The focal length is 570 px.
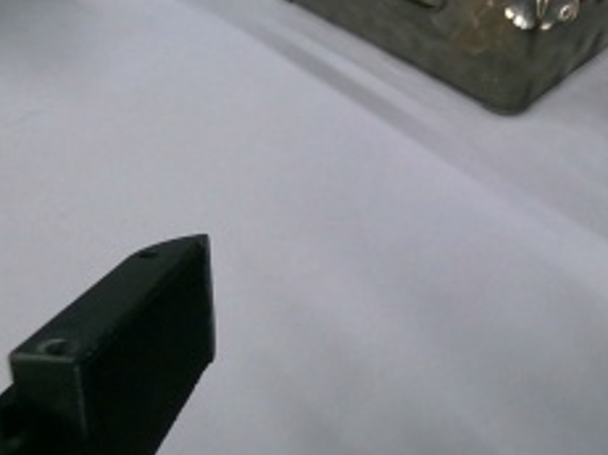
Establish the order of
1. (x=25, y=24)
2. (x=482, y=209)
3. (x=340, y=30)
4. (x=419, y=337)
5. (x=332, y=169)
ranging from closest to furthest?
(x=419, y=337) < (x=482, y=209) < (x=332, y=169) < (x=340, y=30) < (x=25, y=24)

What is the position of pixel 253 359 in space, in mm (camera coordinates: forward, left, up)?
(158, 13, -35)

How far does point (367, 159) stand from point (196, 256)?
12.2 centimetres

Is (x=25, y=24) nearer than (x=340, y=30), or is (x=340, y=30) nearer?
(x=340, y=30)

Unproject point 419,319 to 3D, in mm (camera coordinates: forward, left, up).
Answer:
(158, -33, -26)

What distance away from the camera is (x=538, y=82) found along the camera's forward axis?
0.668ft

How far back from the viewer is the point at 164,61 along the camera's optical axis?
264 mm

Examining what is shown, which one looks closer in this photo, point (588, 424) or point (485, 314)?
point (588, 424)

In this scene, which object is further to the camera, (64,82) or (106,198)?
(64,82)

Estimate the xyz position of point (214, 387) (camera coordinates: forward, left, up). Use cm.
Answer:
(15.5, 2.3, -4.2)

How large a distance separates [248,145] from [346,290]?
7.7cm

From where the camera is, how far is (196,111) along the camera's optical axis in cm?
23.6

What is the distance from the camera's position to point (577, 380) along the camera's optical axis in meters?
0.138

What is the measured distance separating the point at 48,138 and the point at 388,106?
133 millimetres

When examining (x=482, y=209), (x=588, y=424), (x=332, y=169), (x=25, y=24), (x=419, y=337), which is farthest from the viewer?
(x=25, y=24)

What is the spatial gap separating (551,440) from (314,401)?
2.32 inches

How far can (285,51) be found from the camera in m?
0.257

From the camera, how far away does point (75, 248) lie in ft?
0.644

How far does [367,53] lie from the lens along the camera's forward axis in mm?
247

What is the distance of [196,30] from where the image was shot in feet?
0.916

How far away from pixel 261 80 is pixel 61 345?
0.193 meters

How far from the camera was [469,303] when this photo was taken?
0.158 m

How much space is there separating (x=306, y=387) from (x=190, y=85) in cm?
14.9
